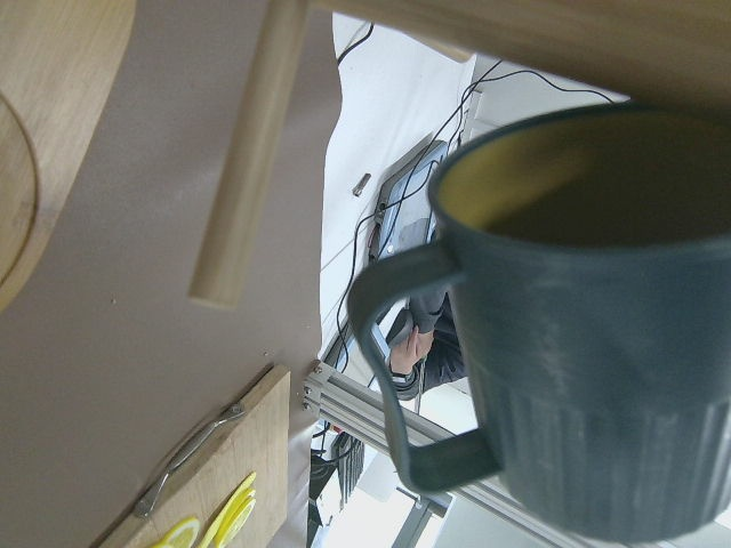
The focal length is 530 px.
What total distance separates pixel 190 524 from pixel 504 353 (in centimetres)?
42.4

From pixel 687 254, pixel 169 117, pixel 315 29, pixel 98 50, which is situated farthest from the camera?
pixel 315 29

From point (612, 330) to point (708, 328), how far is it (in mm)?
18

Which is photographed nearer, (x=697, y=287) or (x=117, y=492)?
(x=697, y=287)

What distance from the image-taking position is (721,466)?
0.126 metres

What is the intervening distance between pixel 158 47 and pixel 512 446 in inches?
9.19

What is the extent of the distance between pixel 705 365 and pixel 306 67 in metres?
0.321

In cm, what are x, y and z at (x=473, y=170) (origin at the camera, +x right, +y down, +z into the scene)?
(2.8, -2.8, 13.8)

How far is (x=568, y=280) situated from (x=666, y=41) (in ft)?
0.145

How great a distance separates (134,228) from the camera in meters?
0.285

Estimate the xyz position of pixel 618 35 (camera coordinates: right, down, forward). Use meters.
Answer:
(0.045, -0.043, 0.094)

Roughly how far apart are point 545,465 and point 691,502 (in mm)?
36

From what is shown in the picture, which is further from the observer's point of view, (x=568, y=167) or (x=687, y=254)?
(x=568, y=167)

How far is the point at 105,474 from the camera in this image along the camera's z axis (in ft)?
1.156

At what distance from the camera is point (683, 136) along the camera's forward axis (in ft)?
0.399

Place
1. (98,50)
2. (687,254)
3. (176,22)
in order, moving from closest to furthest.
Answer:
(687,254)
(98,50)
(176,22)

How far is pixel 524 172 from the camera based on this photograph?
14.0cm

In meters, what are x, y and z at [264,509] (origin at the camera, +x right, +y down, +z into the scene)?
(-0.120, 0.275, 0.628)

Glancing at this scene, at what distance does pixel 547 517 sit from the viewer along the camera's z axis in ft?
0.485

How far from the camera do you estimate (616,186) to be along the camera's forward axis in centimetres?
13.4

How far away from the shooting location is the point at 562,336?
10.8cm

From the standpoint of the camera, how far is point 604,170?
0.439 feet
